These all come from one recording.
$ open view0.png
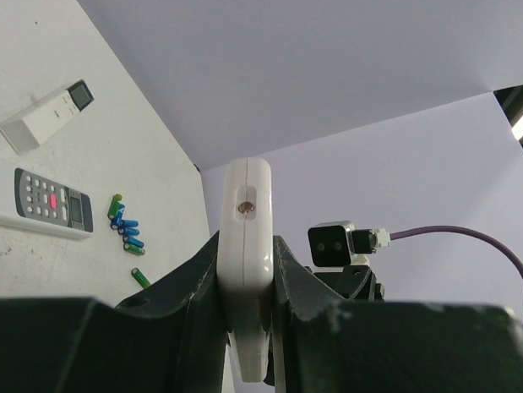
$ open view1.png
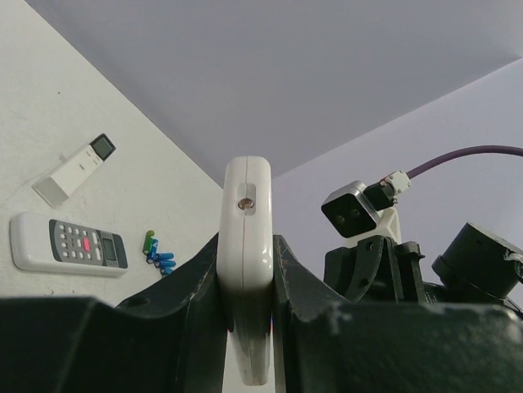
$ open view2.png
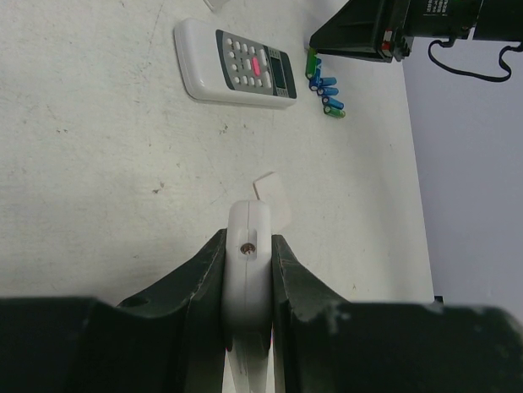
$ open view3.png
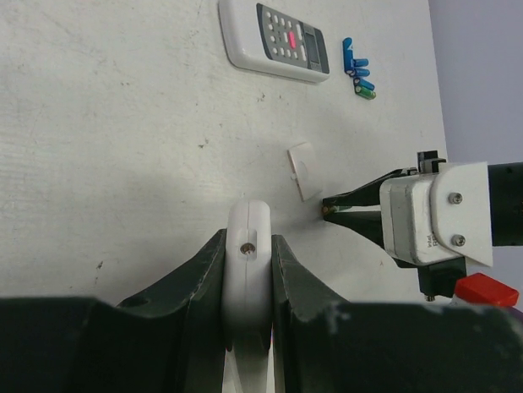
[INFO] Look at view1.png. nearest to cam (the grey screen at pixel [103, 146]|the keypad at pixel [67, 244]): the keypad
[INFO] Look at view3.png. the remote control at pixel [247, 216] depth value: 11.8 centimeters
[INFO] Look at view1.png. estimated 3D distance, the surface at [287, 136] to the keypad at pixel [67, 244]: 68.4 centimeters
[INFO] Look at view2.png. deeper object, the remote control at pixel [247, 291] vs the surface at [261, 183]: the surface at [261, 183]
